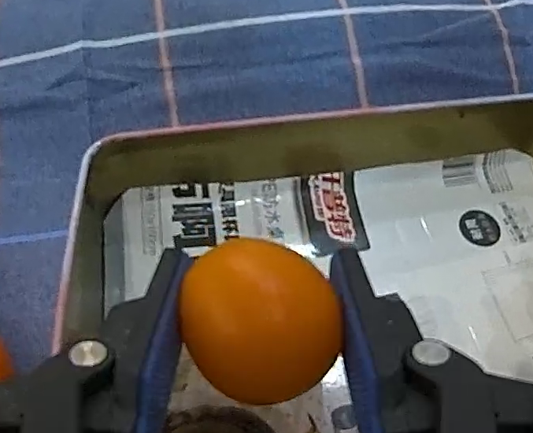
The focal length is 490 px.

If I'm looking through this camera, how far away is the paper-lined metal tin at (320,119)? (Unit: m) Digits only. 0.172
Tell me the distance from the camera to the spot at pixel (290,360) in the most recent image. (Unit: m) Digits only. 0.097
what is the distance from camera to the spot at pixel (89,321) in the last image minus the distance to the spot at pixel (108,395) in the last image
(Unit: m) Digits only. 0.064
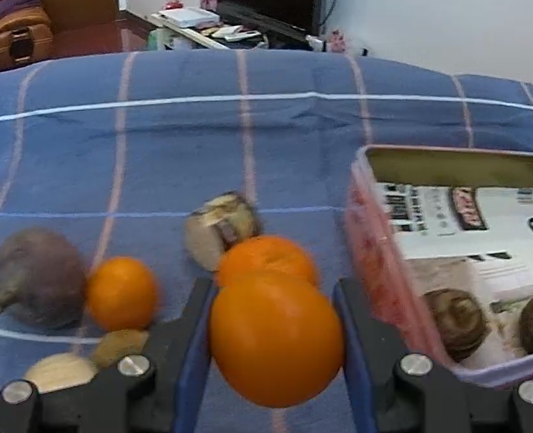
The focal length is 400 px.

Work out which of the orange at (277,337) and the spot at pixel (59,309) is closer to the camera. orange at (277,337)
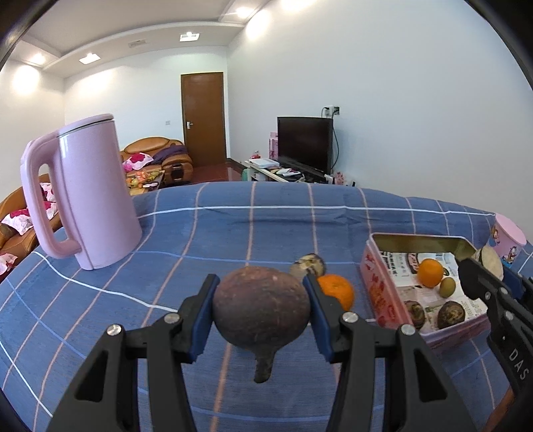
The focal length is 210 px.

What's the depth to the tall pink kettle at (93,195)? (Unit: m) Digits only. 0.204
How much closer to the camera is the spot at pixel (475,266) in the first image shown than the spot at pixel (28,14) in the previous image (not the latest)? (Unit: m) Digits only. 2.205
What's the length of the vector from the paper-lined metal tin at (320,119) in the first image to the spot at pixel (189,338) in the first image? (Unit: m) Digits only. 0.100
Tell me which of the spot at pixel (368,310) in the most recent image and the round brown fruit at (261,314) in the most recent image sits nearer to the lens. round brown fruit at (261,314) in the most recent image
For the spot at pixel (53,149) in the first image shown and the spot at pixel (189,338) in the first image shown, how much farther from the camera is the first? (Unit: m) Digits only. 0.103
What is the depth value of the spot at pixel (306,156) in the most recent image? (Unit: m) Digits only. 1.668
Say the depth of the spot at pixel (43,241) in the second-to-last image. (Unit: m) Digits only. 0.158
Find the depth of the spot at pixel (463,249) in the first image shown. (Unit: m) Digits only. 0.184
